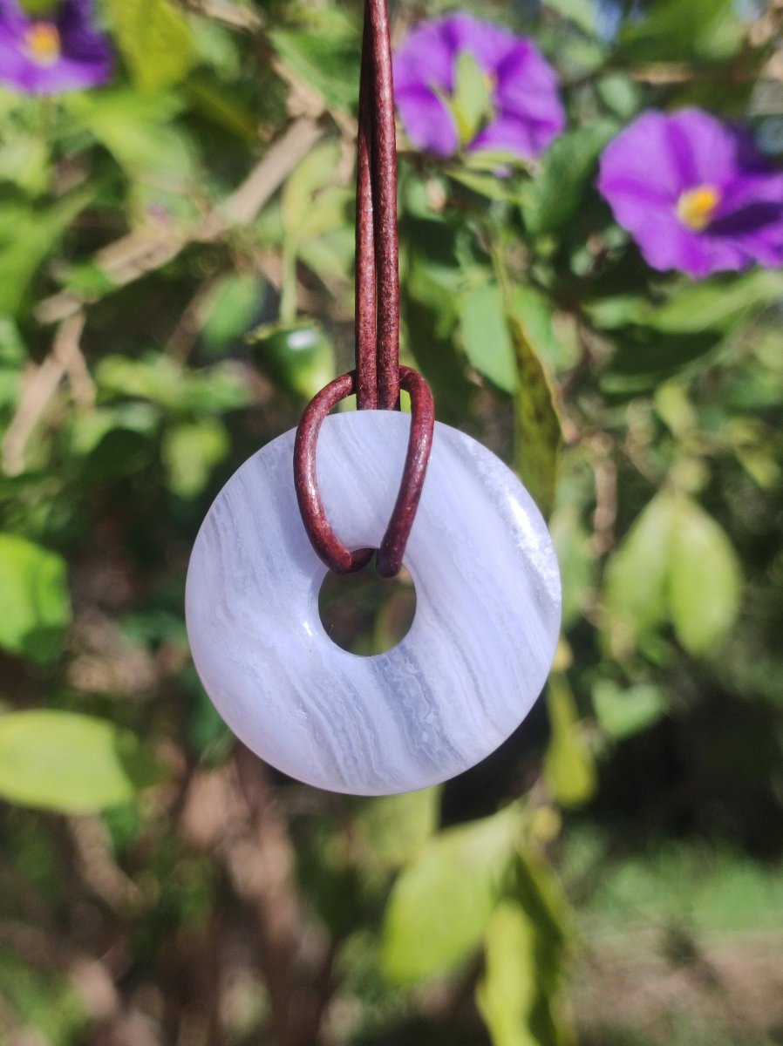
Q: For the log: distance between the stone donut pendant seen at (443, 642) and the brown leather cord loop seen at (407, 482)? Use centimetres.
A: 1.5 cm
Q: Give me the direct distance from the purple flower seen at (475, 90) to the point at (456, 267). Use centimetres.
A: 2.0 cm
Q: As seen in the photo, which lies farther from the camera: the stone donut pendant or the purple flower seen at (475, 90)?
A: The purple flower
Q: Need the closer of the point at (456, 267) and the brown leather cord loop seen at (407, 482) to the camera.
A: The brown leather cord loop seen at (407, 482)
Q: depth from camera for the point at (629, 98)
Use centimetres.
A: 19.0 cm
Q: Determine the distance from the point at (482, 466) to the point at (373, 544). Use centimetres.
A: 1.2 cm
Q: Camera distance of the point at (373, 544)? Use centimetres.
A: 13.0 cm
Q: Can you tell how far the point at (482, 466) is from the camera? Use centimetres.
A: 13.0 cm
